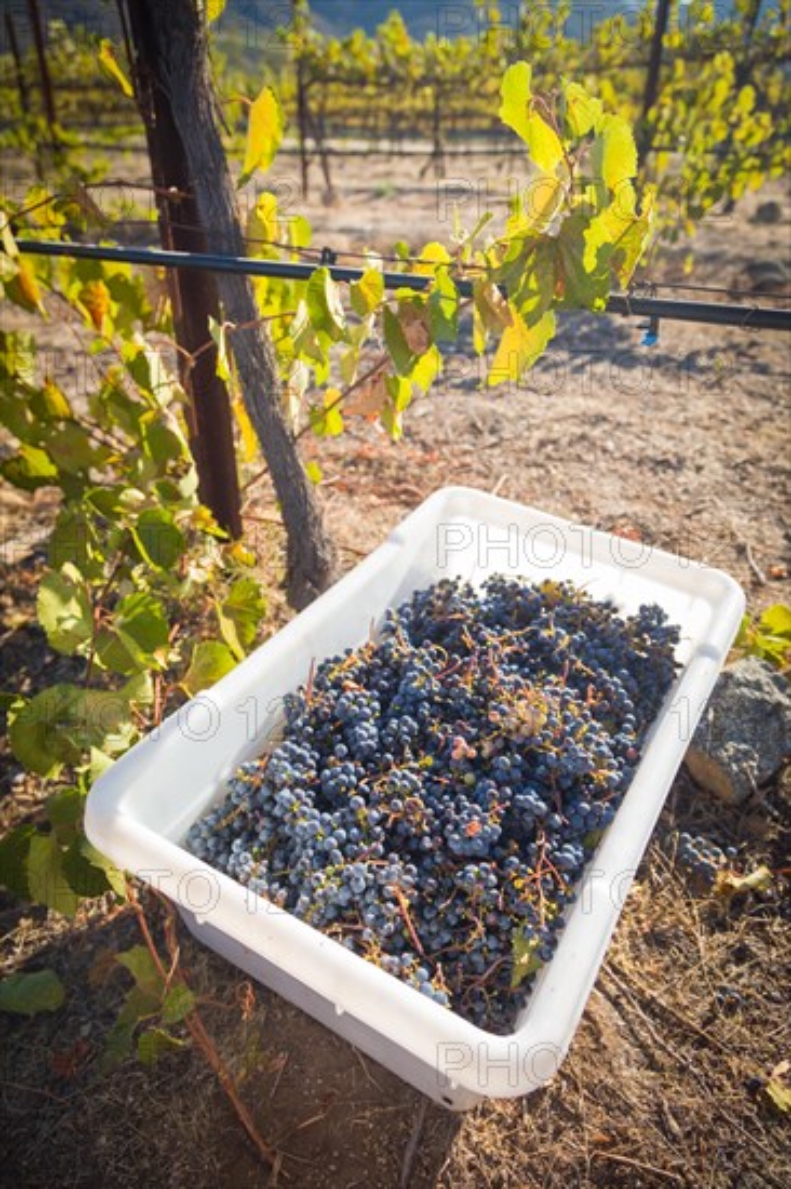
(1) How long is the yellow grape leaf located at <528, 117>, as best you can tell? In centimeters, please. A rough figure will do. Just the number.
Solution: 9
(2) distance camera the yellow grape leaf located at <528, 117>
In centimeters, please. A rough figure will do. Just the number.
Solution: 77
